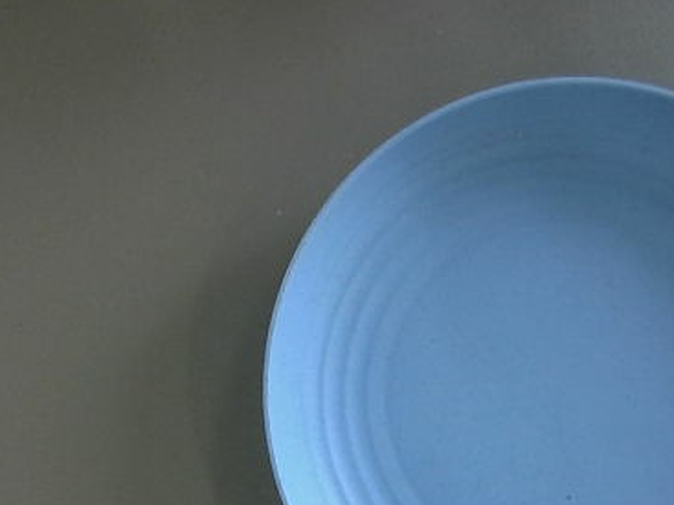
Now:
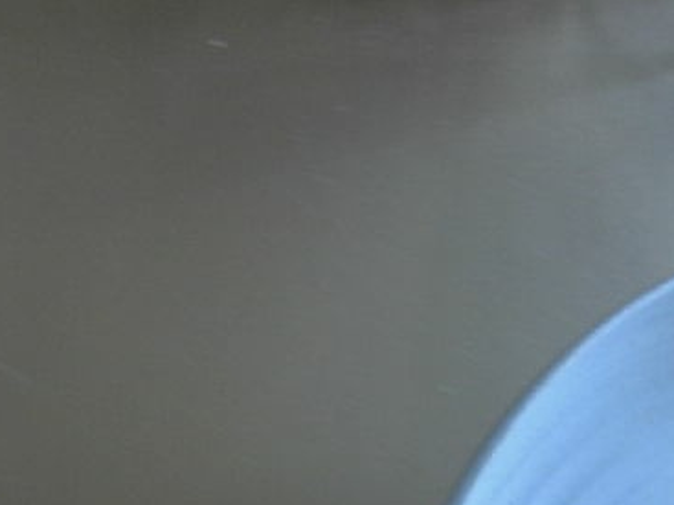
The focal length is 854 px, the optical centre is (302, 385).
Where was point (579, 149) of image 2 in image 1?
out of view
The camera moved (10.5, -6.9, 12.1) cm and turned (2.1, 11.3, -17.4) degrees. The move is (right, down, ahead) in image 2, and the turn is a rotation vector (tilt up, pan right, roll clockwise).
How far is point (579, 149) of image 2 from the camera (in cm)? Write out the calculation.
Same point in image 1: out of view, so can't triangulate
Estimated depth ≈ 26.2 cm
